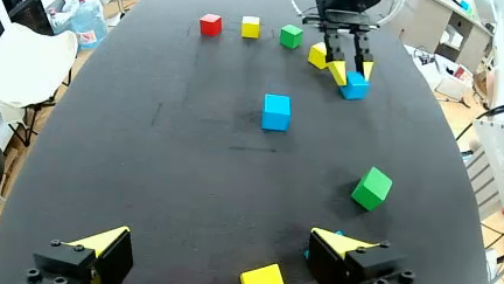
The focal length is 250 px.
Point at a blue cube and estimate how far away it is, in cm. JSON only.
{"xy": [275, 113], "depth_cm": 27.3}
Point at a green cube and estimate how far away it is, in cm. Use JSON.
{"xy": [372, 189], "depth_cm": 21.1}
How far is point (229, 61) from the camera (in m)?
0.378
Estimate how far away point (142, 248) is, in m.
0.213
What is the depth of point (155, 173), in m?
0.263
